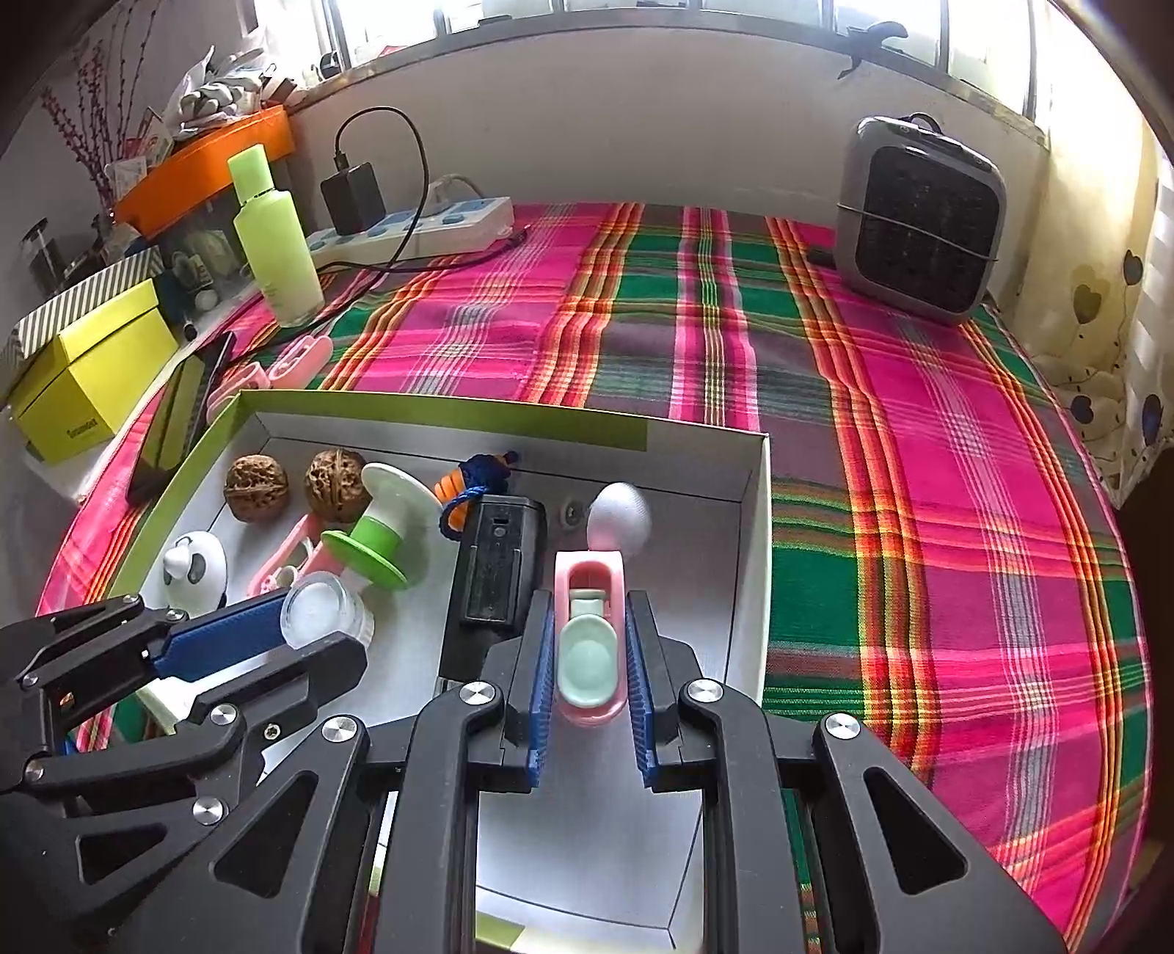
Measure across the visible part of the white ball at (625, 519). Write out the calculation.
True size ≈ 2.0 cm
Endpoints: (588, 513), (652, 525)
Size in the image = √((652 - 588)² + (525 - 513)²) = 65 px
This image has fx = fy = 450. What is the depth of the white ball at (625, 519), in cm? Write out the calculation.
Depth = focal length · true size / size in the image = 450 · 2.0 / 65 = 13.8 cm
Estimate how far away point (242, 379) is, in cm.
21.8
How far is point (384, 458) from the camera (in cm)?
18.1
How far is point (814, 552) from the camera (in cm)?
14.1
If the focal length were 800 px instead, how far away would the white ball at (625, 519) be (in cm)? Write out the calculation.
Depth = focal length · true size / size in the image = 800 · 2.0 / 65 = 24.6 cm
